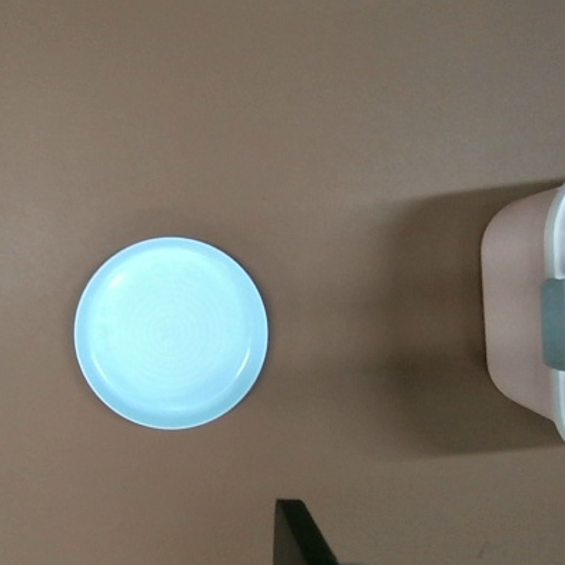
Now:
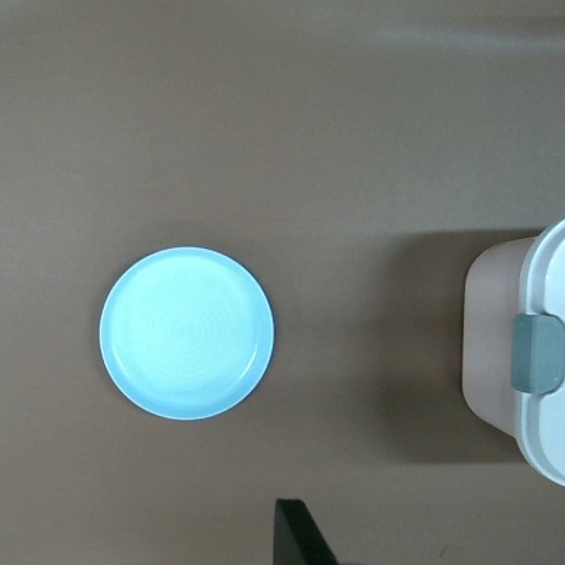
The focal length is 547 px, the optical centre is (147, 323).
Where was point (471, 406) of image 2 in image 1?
[500, 388]
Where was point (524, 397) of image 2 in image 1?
[562, 375]
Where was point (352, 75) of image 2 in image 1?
[330, 26]
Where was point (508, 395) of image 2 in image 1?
[541, 374]
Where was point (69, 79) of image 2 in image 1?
[16, 64]
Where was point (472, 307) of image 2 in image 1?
[491, 275]
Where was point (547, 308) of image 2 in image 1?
out of view
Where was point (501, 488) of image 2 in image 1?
[541, 476]
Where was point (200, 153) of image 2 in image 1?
[167, 132]
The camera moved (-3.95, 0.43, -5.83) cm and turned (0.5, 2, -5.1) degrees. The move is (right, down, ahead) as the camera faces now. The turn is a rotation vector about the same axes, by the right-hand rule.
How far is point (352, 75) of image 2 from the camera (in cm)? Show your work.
Match in image 1: (330, 26)
Lens distortion: small
Corrected for the turn = (330, 26) rotated by (-0.5, -2, 5.1) degrees = (333, 52)
Disparity in y = 52 − 75 = -23 px
Pixels from centre = 52 − 323 = -271 px
Depth = (focal length × move down − pixels from centre × move ahead) / disparity = (547 × 0.43 − (-271) × (-5.83)) / (-23) = (235.21 − 1579.93) / (-23) = -1344.72 / (-23) = 58.5 cm
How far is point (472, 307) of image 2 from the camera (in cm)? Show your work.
Match in image 1: (491, 275)
Lens distortion: small
Corrected for the turn = (491, 275) rotated by (-0.5, -2, 5.1) degrees = (467, 310)
Disparity in x = 467 − 472 = -5 px, too small to triangulate
Estimated depth ≈ 56.2 cm
